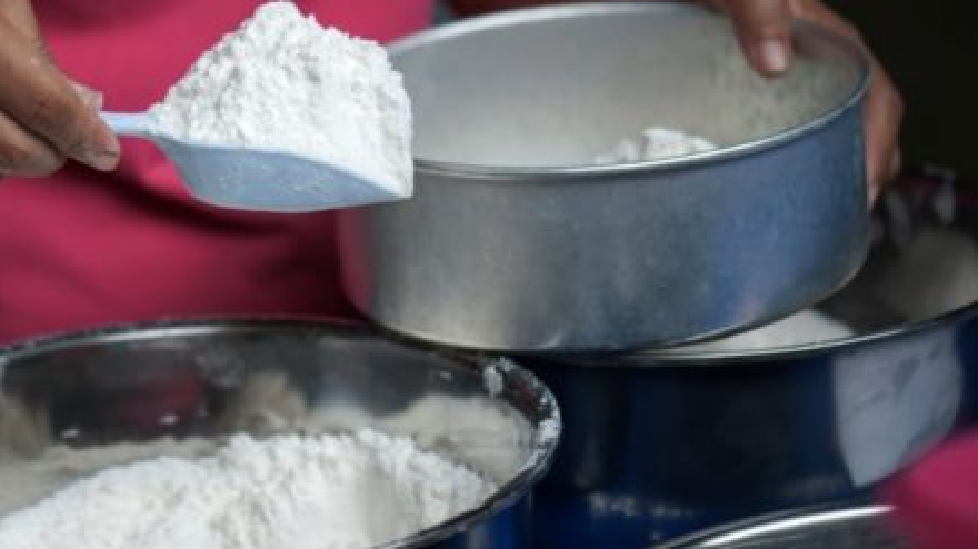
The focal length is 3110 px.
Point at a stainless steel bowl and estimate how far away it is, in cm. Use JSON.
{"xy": [614, 221], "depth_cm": 128.0}
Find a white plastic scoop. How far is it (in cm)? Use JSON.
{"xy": [254, 172], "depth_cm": 126.7}
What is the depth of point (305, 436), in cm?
138.4
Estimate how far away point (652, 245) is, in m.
1.286
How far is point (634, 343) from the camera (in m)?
1.293
